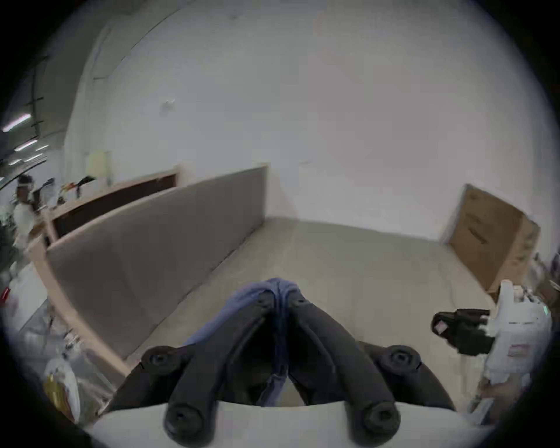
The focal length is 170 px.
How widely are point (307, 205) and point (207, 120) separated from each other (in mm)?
1020

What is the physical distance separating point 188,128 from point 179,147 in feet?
0.64

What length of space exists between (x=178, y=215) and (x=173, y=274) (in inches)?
7.71

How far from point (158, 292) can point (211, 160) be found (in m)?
1.07

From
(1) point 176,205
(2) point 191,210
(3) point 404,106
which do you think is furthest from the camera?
(3) point 404,106

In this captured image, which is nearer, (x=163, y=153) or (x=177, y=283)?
(x=177, y=283)

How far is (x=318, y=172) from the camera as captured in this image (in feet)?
3.32

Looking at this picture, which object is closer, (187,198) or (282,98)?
(187,198)

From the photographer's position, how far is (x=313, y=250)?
0.84m

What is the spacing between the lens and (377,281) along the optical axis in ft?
2.00

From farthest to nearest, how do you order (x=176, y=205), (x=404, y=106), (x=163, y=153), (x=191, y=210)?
(x=163, y=153), (x=404, y=106), (x=191, y=210), (x=176, y=205)

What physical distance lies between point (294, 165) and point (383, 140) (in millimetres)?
605

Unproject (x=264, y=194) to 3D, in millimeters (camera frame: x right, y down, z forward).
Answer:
(-109, -209, 1127)

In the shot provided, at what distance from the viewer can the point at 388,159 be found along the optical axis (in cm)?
84.2

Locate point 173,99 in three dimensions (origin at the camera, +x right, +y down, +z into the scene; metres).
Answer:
(-0.967, -1.136, 1.007)

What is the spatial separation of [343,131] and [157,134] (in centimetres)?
166.4

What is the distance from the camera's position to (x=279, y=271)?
0.69 metres

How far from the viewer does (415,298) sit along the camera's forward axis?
0.49 metres

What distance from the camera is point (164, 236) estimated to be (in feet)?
1.35

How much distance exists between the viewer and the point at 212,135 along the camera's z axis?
108.9 cm

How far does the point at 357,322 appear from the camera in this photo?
441mm

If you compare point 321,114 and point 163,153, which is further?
point 163,153

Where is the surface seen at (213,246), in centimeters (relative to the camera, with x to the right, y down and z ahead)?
(-28.1, 8.8, 65.6)
